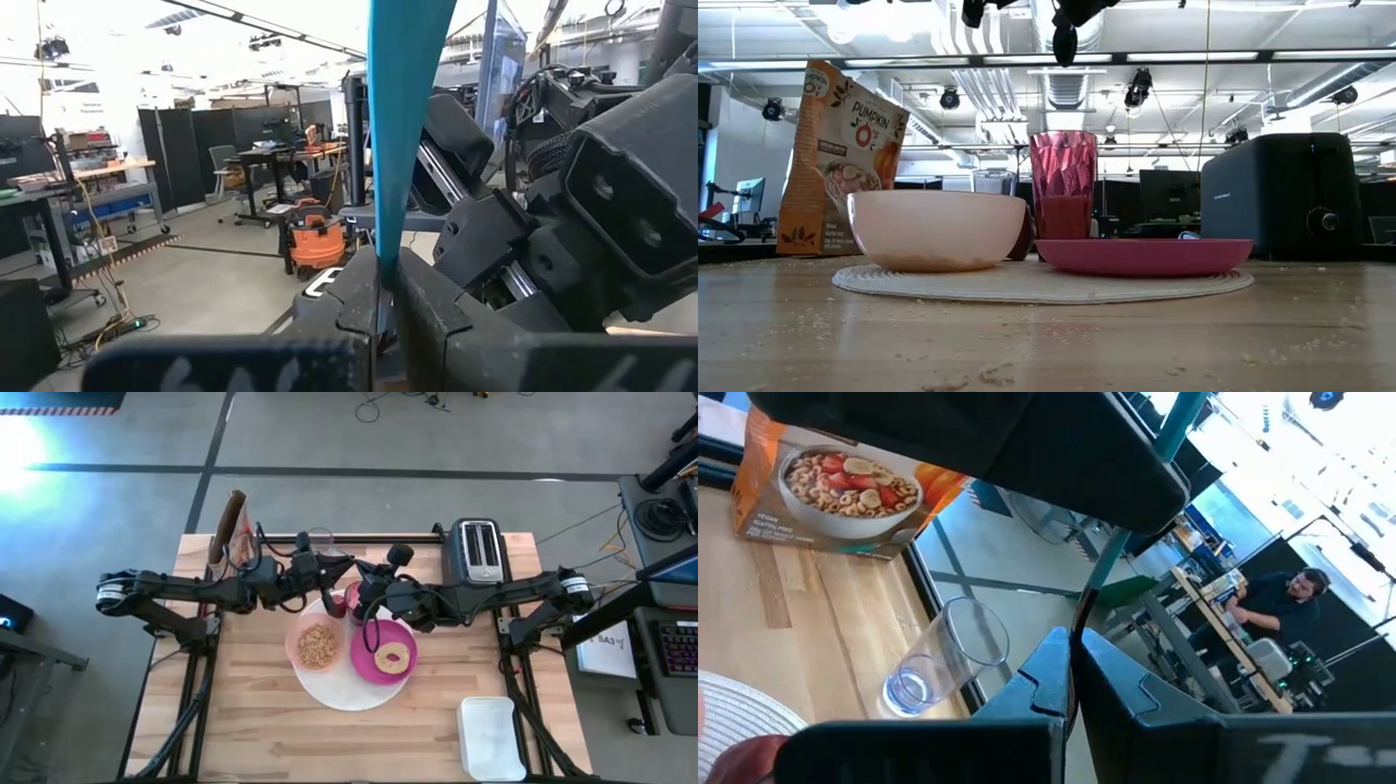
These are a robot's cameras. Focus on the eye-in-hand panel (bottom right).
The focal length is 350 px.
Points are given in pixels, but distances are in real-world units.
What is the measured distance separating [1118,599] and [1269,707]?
1391 mm

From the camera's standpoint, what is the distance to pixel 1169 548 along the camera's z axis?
521.0cm

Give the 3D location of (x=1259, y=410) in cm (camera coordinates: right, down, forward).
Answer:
(252.8, -212.3, 419.2)

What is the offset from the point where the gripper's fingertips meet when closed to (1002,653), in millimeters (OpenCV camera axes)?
(-59, 52, 270)

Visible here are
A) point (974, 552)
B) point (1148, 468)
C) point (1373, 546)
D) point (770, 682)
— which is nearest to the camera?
point (1148, 468)

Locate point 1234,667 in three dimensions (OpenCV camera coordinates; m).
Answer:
(1.404, 0.597, 2.654)

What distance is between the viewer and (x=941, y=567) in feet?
7.199

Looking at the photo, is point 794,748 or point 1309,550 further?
point 1309,550

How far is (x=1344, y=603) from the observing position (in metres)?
3.633

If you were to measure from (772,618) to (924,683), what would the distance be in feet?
0.590

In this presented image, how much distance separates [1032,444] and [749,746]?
30.1 cm

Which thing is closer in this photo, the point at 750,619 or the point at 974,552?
the point at 750,619

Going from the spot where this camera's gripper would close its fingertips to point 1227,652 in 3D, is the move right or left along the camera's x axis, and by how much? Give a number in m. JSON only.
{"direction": "right", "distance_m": 1.340}

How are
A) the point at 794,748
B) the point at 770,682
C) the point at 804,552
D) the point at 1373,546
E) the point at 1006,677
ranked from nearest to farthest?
the point at 794,748 < the point at 770,682 < the point at 804,552 < the point at 1006,677 < the point at 1373,546

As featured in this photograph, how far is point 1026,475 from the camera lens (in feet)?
0.231

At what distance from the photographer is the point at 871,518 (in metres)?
0.475

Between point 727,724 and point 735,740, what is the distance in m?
0.016

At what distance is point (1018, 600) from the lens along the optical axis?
2586 mm

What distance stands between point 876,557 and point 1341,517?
489.1 centimetres

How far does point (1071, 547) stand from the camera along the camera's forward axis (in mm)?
4190

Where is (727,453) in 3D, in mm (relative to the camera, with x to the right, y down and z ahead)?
(-407, -171, 448)

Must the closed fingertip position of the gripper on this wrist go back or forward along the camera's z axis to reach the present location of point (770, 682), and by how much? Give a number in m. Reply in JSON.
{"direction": "forward", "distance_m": 0.232}

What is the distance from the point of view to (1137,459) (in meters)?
0.067

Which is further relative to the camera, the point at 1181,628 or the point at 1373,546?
the point at 1373,546

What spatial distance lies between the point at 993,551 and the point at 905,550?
7.275ft

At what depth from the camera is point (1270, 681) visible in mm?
2334

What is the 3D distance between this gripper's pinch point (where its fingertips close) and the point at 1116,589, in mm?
2984
